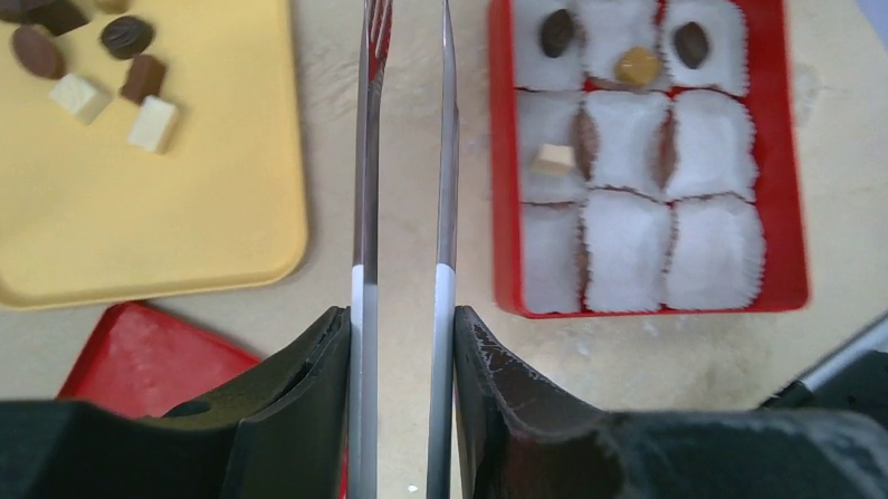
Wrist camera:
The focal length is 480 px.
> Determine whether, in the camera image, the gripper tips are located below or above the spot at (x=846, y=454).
Above.
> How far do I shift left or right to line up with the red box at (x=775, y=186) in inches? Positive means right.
10
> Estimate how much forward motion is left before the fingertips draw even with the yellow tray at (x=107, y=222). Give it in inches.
6
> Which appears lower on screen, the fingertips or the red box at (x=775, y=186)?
The fingertips.
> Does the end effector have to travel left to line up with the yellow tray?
Yes.
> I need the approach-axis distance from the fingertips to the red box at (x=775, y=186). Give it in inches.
7
